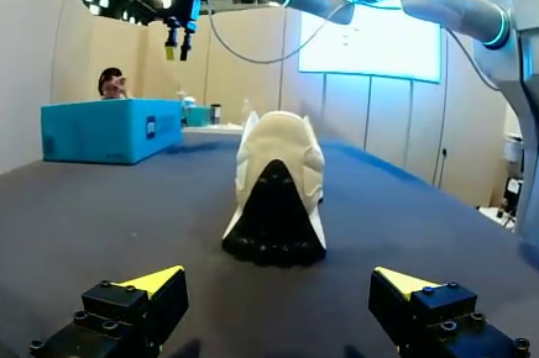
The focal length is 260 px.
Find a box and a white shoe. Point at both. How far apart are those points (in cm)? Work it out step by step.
Box: pixel (119, 130), depth ~ 46.7 cm
White shoe: pixel (276, 228), depth ~ 20.5 cm
Gap across the image ~ 35.9 cm
Depth gap = 46.7 - 20.5 = 26.2 cm
Total distance = sqrt(gap across the image**2 + depth gap**2) = sqrt(35.9**2 + 26.2**2) = 44.4 cm
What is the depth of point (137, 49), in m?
2.439
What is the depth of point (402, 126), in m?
2.205
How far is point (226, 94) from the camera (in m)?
2.470
